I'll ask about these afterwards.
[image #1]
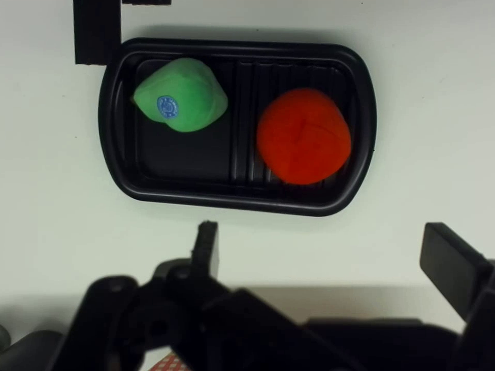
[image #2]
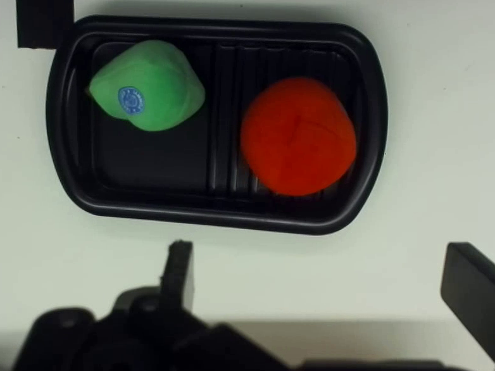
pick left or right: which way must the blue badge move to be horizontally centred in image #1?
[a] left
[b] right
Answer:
b
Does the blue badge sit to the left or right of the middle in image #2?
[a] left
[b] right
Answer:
a
